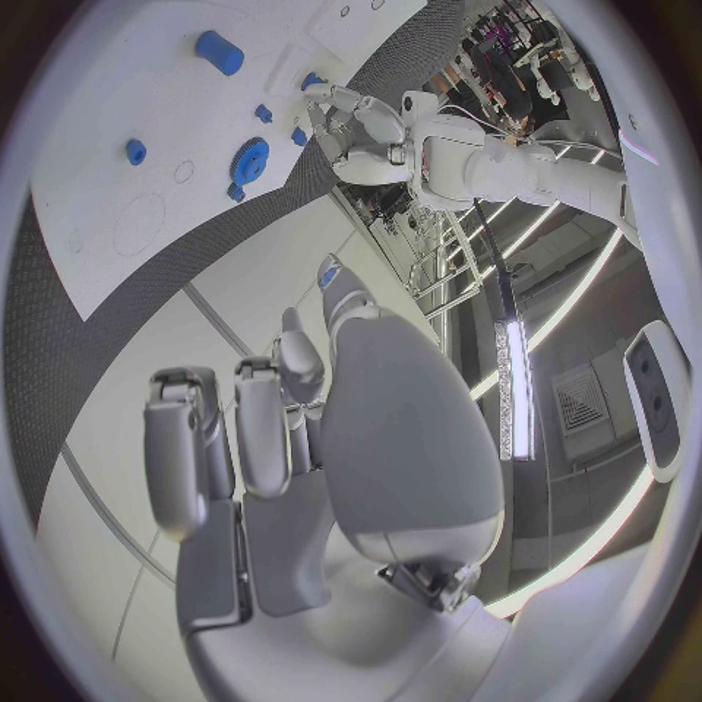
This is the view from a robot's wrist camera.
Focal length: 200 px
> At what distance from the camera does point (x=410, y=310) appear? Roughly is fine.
1373 mm
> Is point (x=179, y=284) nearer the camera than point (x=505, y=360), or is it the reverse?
point (x=179, y=284)
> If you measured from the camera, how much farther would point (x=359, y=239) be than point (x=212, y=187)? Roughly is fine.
1119 mm
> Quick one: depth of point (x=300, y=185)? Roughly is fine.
436 mm
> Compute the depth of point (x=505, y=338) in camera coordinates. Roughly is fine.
524 mm
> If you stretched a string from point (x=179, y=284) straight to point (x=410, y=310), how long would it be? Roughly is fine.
1352 mm
